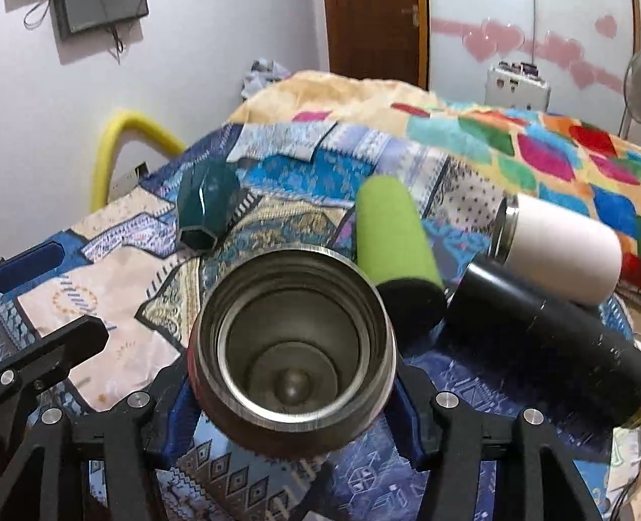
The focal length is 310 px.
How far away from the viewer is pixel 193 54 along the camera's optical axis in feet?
4.026

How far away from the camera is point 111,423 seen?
5.7 cm

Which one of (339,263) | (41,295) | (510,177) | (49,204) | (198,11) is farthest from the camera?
(198,11)

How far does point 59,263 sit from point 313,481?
206mm

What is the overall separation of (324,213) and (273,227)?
0.207 ft

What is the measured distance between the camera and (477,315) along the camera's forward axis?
19.3 centimetres

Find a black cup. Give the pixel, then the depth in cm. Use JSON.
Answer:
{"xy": [551, 342], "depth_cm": 16.0}

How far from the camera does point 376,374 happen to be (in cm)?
7.6

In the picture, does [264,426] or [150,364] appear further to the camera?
[150,364]

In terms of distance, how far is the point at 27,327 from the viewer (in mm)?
196

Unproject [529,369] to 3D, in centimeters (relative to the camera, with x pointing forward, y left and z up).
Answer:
(17.7, -15.2, -7.6)

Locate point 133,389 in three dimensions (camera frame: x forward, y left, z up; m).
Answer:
(0.183, 0.134, -0.095)

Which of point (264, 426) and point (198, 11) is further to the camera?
point (198, 11)

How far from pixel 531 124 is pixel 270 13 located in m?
1.863

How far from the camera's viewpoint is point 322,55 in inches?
94.44

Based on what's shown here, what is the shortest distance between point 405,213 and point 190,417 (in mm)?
230

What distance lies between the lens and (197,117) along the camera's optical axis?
1.418 meters

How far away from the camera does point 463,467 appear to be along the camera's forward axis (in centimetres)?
5.1
